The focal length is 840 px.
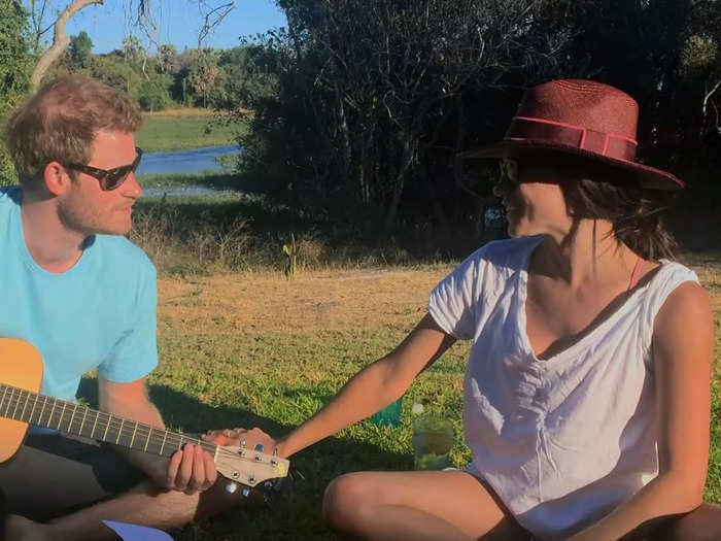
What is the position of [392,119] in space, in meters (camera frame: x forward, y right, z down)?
(10.79, 0.42, -1.95)

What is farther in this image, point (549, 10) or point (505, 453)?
point (549, 10)

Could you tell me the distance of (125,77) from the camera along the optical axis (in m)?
4.54

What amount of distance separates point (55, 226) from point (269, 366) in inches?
96.9

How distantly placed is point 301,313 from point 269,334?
49 centimetres

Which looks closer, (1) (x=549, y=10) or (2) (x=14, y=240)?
(2) (x=14, y=240)

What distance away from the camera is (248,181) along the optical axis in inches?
486

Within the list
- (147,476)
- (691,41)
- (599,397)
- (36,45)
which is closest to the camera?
(599,397)

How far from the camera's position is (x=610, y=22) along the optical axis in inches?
417

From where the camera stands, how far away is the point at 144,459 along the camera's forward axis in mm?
2260

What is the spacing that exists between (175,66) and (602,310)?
15.5 ft

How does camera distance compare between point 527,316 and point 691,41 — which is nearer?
point 527,316

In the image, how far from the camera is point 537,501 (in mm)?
2004

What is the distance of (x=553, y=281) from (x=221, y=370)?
260 centimetres

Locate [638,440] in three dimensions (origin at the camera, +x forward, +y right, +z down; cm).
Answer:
(192, 63, 39)

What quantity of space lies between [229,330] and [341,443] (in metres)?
1.97

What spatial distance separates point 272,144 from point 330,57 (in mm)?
1867

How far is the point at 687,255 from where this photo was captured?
970 centimetres

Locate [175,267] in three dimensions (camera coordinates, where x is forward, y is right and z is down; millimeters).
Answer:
(6953, -1532, -26)

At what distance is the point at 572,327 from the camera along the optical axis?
2.02 metres

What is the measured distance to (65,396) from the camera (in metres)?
2.25

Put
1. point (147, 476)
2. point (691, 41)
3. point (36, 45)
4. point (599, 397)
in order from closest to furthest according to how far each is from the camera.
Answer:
point (599, 397) → point (147, 476) → point (36, 45) → point (691, 41)

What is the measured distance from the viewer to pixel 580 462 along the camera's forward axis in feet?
6.34
